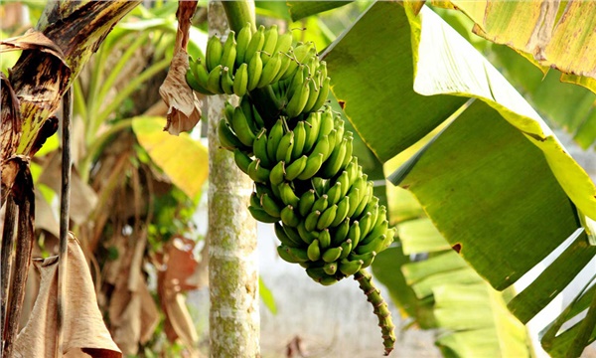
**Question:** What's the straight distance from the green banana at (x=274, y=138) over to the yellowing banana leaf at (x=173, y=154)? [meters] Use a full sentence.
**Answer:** The vector from the green banana at (x=274, y=138) to the yellowing banana leaf at (x=173, y=154) has a length of 2.07 m.

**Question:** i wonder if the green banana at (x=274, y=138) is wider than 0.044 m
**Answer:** No

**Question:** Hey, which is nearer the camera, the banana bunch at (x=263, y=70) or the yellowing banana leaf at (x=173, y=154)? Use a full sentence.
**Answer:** Of the banana bunch at (x=263, y=70) and the yellowing banana leaf at (x=173, y=154), the lower depth value goes to the banana bunch.

